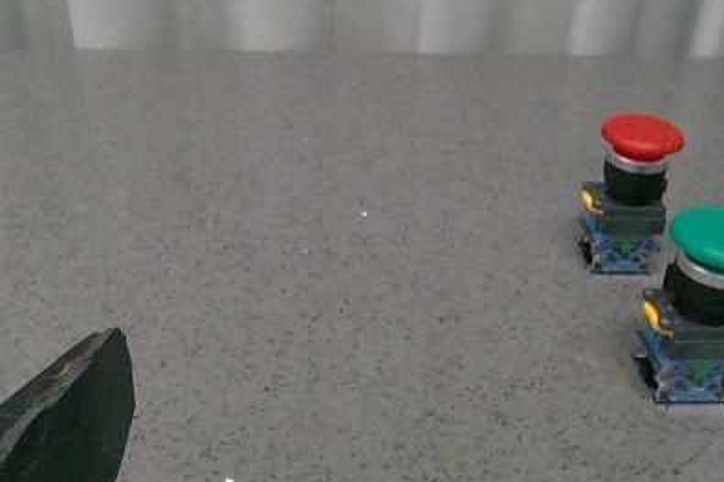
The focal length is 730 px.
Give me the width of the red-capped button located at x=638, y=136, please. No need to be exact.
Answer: 4 cm
